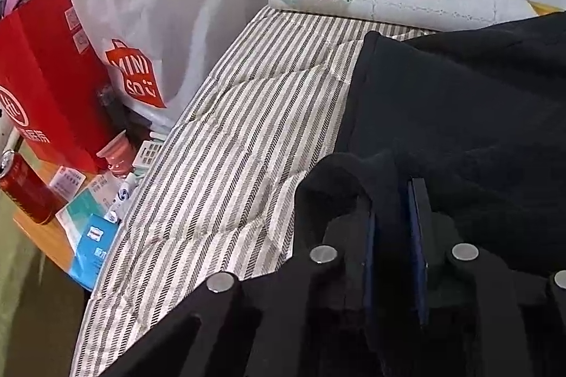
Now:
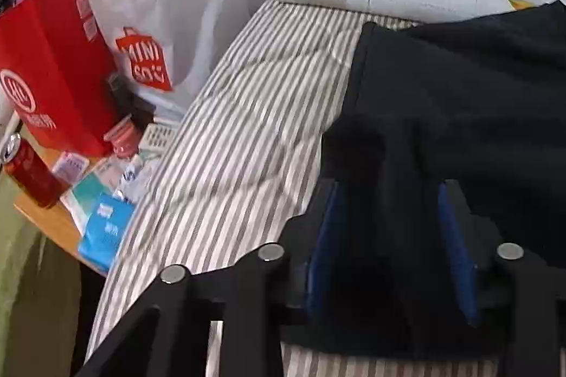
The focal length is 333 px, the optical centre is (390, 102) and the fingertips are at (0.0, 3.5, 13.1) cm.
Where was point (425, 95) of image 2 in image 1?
[431, 117]
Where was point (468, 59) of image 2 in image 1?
[483, 74]
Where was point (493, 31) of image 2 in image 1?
[513, 40]
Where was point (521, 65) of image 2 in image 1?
[546, 79]
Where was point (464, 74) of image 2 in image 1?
[482, 93]
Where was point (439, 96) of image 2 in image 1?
[447, 118]
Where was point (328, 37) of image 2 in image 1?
[327, 49]
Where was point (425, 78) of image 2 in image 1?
[436, 99]
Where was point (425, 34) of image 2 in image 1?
[436, 45]
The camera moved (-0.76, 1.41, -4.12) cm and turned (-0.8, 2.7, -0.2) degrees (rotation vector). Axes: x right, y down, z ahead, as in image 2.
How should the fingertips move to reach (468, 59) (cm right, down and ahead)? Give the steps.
Match in image 1: (483, 74)
Lens distortion: small
With the camera's turn undone = (483, 74) rotated by (0.8, -2.7, 0.2) degrees = (467, 70)
Disparity in y = 70 − 59 = 11 px
Pixels from centre = 70 − 102 = -32 px
Depth = (focal length × move down − pixels from centre × move ahead) / disparity = (333 × 1.41 − (-32) × (-4.12)) / 11 = (469.53 − 131.84) / 11 = 337.69 / 11 = 30.7 cm
Right of the camera ≈ 7.4 cm
Down from the camera ≈ -4.0 cm
From the fingertips = (right, down, depth) − fingertips = (7.4, -4.0, 30.7) − (0.0, 3.5, 13.1) = (7.4, -7.5, 17.6) cm
Would closing now pinch that exact spot? no
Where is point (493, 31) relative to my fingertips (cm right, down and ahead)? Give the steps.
Match in image 1: (513, 40)
Lens distortion: small
With the camera's turn undone = (513, 40) rotated by (0.8, -2.7, 0.2) degrees = (496, 37)
Disparity in y = 37 − 31 = 6 px, too small to triangulate
Depth ≈ 33.9 cm
Right of the camera ≈ 11.0 cm
Down from the camera ≈ -7.6 cm
From the fingertips = (right, down, depth) − fingertips = (11.0, -7.6, 33.9) − (0.0, 3.5, 13.1) = (11.0, -11.1, 20.8) cm
Would closing now pinch that exact spot? no
